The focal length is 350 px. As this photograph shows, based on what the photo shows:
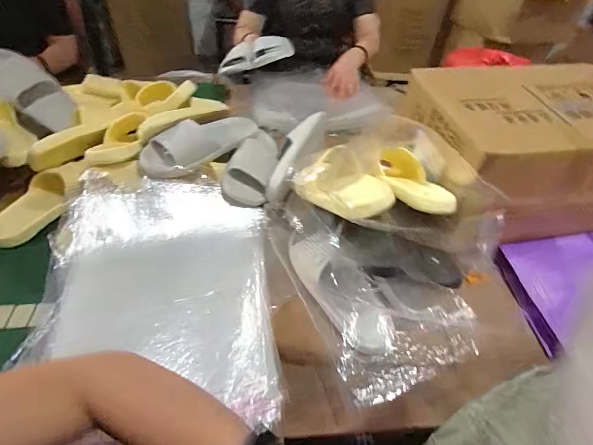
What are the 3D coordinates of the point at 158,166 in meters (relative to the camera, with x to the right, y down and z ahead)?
(-0.252, -0.103, 0.646)

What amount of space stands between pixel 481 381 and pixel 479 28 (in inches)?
76.22

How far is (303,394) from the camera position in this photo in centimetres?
50.9

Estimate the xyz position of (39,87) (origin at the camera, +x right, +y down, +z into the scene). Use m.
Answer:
(-0.549, -0.289, 0.757)

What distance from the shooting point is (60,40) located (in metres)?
1.159

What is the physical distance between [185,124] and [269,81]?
45.1 centimetres

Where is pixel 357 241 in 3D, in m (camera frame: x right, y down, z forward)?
(0.096, 0.031, 0.558)

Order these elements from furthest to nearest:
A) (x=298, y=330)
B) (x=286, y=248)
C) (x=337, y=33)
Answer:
(x=337, y=33) > (x=286, y=248) > (x=298, y=330)

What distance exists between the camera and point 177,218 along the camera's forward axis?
0.636 meters

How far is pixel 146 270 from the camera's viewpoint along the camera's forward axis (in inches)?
22.55

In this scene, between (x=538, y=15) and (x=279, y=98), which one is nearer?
(x=279, y=98)

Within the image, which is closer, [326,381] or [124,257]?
[326,381]

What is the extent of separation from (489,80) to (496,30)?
1468 millimetres

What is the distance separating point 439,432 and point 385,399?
0.080 metres

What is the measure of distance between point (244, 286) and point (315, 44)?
93.6 centimetres

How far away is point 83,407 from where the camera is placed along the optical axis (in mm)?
290

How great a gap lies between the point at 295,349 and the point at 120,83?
2.629 feet

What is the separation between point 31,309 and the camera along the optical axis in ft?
1.791

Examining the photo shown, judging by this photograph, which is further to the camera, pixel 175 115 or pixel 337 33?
pixel 337 33

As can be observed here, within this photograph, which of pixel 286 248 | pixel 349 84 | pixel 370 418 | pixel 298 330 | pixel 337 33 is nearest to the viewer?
pixel 370 418

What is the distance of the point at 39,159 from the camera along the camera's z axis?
2.224 ft

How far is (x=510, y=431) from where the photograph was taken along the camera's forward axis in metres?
0.474

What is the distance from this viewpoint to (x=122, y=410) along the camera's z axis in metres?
0.297
